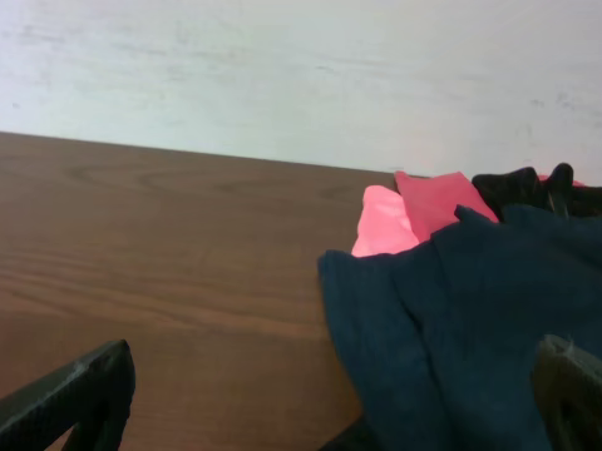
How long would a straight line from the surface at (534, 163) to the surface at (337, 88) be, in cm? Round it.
30 cm
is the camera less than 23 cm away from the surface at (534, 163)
no
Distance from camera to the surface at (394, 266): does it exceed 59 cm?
no
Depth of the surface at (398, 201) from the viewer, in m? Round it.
0.48 m
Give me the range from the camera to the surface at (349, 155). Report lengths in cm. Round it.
59 cm
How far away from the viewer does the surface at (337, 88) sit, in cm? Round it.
54 cm
